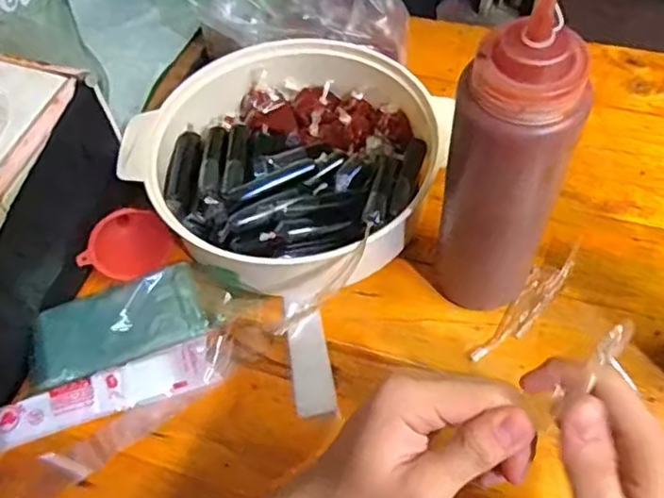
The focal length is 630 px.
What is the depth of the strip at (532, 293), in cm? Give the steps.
Edges: (579, 239), (471, 360)
True span: about 12.5 cm
Span in pixels = sqrt((579 - 471)^2 + (360 - 239)^2) = 162 px
Depth = focal length * true span / span in pixels = 630 * 12.5 / 162 = 48.6 cm
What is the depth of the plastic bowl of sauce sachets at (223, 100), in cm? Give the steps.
Edges: (116, 167), (439, 167)
True span: about 27.3 cm
Span in pixels = 439 - 116 = 323 px
Depth = focal length * true span / span in pixels = 630 * 27.3 / 323 = 53.2 cm
